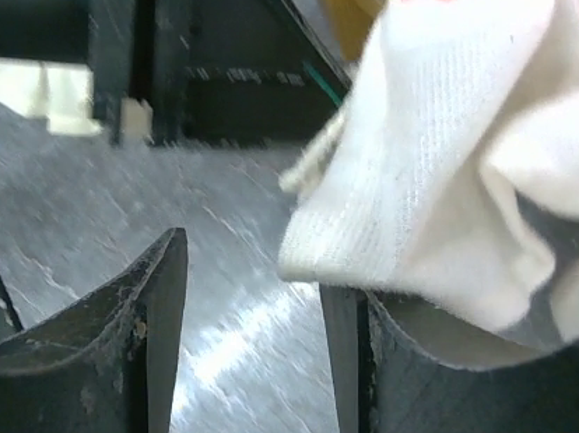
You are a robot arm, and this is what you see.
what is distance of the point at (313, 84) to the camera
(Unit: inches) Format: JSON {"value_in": 7.3}
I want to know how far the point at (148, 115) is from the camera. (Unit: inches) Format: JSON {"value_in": 5.6}
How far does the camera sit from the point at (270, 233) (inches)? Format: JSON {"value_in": 10.4}
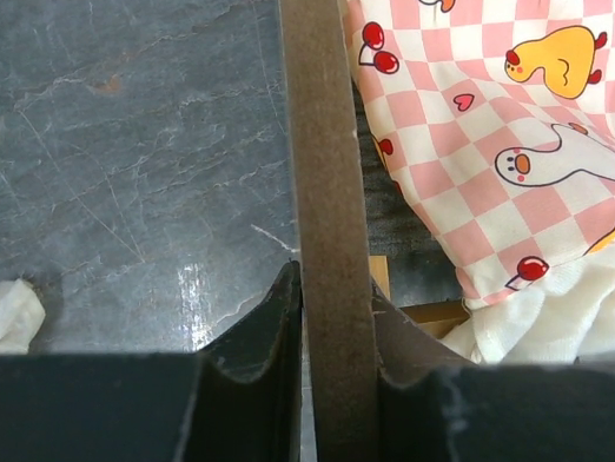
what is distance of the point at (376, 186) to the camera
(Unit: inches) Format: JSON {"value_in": 9.8}
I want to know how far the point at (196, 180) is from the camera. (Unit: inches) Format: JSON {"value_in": 12.5}
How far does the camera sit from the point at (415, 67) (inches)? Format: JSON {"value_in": 8.2}
